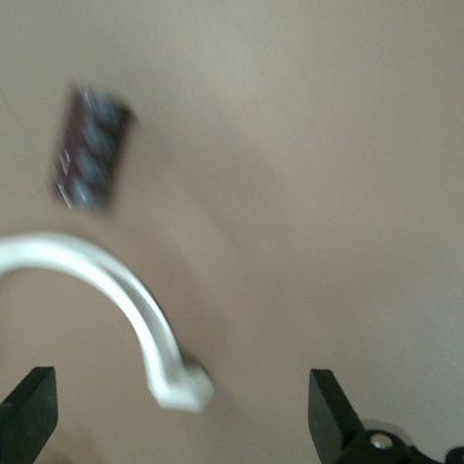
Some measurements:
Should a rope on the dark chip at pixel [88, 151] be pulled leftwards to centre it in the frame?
No.
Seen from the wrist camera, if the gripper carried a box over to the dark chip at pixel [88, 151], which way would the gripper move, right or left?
Left.
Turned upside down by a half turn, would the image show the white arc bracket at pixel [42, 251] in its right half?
Yes.
